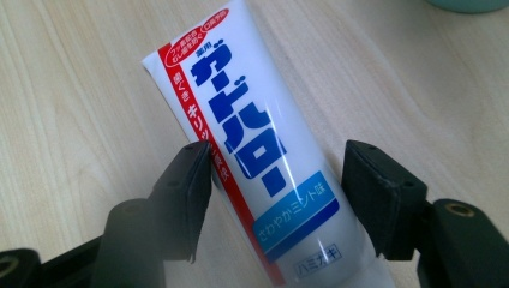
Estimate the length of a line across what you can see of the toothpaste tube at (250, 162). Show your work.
Real span ≈ 3.9 cm
Opposite edges: (216, 183), (307, 129)
Apparent span = √((307 − 216)² + (183 − 129)²) = 106 px
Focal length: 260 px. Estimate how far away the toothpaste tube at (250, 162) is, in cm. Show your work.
Depth = focal length × real span / apparent span = 260 × 3.9 / 106 = 9.6 cm
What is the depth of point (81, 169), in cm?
13.5
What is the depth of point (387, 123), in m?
0.12
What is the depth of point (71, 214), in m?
0.13
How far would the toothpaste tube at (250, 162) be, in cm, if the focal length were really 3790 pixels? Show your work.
Depth = focal length × real span / apparent span = 3790 × 3.9 / 106 = 139.4 cm
